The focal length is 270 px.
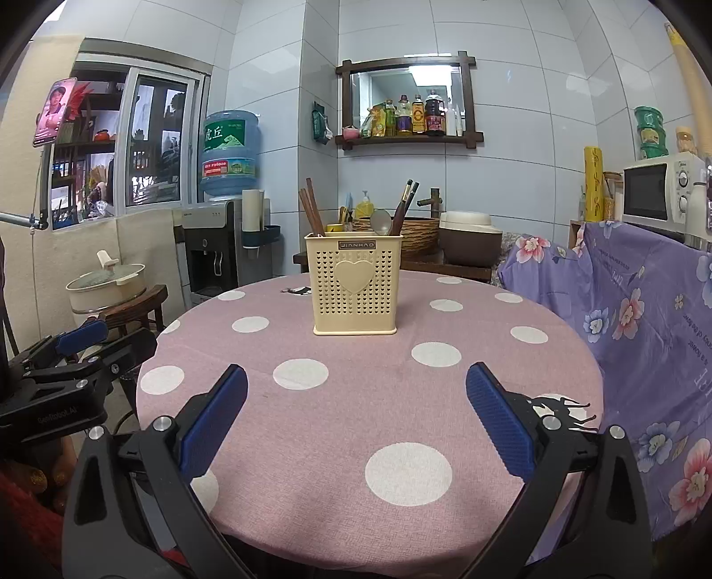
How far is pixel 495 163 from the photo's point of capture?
3.766ft

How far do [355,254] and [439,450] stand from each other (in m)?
0.279

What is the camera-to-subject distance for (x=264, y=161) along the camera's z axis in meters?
1.143

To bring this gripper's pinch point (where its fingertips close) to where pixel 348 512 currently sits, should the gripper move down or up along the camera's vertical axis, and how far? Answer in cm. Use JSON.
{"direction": "down", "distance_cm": 12.6}

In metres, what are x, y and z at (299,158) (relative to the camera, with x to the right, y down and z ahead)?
(-0.252, -0.568, 1.095)

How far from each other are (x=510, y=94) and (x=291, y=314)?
4.862 feet

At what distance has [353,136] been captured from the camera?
1.274 meters

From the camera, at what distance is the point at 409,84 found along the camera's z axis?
1175 mm

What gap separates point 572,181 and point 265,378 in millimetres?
1555

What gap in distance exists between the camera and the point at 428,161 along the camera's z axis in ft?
4.160

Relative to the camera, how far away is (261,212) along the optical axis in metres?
1.008

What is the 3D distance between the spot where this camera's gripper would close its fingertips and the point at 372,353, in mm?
257

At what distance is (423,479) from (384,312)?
0.275 m

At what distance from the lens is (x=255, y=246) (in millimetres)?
1031

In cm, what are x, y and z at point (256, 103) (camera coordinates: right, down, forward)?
(-50.1, -91.1, 107.0)

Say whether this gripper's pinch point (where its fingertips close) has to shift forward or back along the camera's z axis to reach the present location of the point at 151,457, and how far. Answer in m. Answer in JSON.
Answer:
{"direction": "back", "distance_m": 0.083}

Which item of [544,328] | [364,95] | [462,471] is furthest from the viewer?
[364,95]

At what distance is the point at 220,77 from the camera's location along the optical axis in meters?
1.040

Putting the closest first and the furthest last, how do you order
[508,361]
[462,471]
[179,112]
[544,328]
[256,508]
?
[256,508] → [462,471] → [508,361] → [544,328] → [179,112]

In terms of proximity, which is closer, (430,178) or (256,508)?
(256,508)

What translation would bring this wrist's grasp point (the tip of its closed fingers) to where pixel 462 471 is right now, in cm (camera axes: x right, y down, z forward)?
(8.7, 11.6, 4.8)

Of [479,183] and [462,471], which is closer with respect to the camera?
[462,471]

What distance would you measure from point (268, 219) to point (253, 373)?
3.354 ft

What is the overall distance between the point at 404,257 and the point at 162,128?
1344mm

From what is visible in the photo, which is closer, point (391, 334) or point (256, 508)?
point (256, 508)

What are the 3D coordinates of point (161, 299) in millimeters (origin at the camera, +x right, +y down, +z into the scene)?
(-534, 33, 611)

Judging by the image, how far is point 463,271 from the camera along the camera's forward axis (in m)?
0.907
